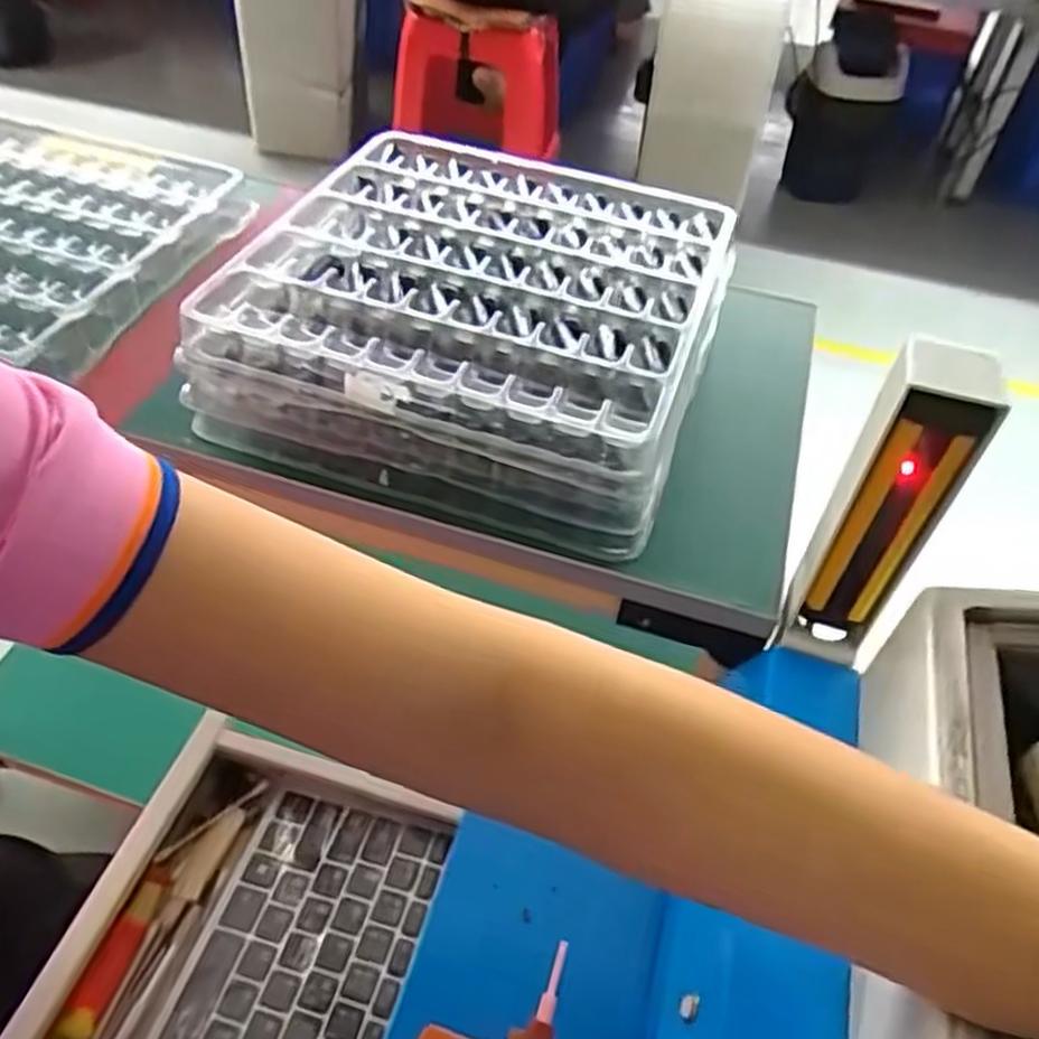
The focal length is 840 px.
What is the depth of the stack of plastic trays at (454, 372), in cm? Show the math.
Edges: (188, 295), (680, 431)
True span ≈ 30.2 cm
Span in pixels = sqrt((680 - 188)^2 + (431 - 295)^2) = 510 px
Distance from the camera = focal length * true span / span in pixels = 840 * 30.2 / 510 = 49.7 cm
